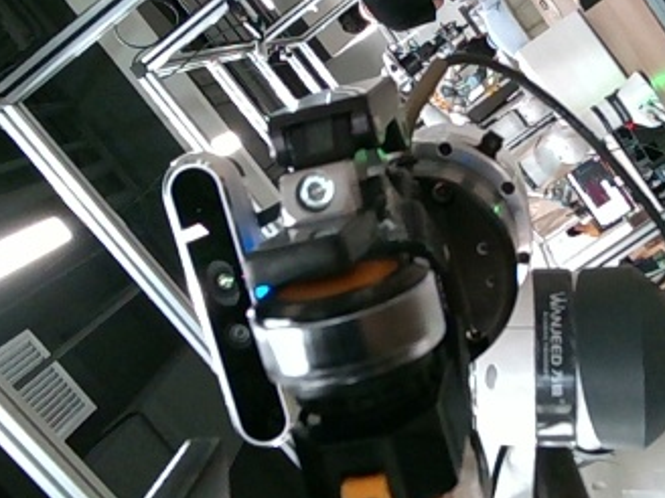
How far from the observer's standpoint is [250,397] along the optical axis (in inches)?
9.49

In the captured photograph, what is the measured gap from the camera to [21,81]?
4.952 feet

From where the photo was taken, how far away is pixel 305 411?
5.86 inches

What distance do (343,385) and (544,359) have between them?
214 millimetres

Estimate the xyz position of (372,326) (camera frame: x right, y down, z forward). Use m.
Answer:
(0.007, 0.014, 0.142)

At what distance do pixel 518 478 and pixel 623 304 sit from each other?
0.271 meters

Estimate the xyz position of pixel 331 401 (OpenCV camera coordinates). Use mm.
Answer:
(0, 28, 146)

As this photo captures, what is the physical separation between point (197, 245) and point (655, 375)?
0.664 feet

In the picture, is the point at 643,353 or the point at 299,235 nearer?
the point at 299,235

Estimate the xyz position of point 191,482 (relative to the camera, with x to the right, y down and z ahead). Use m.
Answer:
(-0.024, 0.041, 0.146)

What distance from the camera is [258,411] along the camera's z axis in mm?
243

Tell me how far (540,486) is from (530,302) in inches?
8.38

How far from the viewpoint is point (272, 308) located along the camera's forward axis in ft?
0.491

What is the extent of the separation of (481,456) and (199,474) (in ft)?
0.280

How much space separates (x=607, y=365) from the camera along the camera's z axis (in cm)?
32.4

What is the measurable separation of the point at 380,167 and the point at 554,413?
0.203 m

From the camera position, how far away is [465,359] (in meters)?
0.196

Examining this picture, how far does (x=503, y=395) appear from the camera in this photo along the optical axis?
1.142 ft

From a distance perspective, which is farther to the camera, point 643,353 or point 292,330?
point 643,353

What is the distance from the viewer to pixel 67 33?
148.9 centimetres
